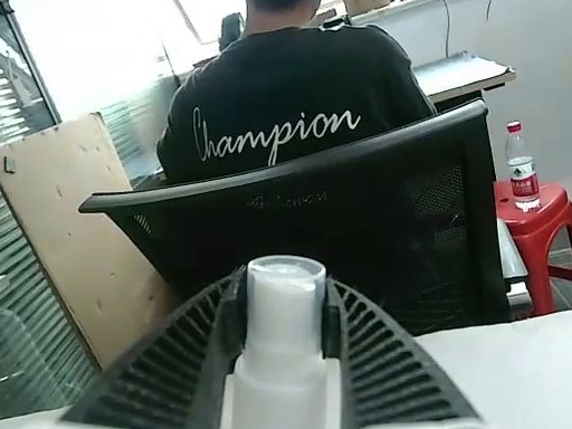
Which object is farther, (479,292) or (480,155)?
(479,292)

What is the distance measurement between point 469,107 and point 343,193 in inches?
6.25

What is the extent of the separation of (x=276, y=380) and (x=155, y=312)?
1203 mm

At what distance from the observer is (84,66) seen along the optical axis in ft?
4.26

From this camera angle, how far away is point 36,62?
1.14 metres

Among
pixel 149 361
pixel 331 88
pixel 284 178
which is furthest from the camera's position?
pixel 331 88

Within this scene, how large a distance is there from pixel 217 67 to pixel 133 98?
78.7 cm

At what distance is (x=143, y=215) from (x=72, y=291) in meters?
0.53

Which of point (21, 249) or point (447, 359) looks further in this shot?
point (21, 249)

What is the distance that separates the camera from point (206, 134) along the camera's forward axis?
787 millimetres

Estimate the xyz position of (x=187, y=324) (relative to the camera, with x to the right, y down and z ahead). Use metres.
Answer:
(-0.022, 0.024, 0.111)

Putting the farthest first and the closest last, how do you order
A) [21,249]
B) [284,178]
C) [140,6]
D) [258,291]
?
[140,6]
[21,249]
[284,178]
[258,291]

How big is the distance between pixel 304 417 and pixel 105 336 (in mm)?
1048

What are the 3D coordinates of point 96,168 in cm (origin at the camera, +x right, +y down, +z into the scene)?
(-44.4, -10.9, 119.8)

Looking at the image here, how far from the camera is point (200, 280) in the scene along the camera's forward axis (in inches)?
27.12

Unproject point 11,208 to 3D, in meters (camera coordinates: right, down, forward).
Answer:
(-0.508, -0.012, 0.953)

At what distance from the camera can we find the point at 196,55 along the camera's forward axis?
5.772 feet

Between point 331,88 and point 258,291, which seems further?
point 331,88

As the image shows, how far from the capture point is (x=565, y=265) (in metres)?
1.39

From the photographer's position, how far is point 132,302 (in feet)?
3.93

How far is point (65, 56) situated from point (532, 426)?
1253 millimetres

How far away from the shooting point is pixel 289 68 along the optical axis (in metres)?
0.73

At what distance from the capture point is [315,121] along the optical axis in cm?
72.7
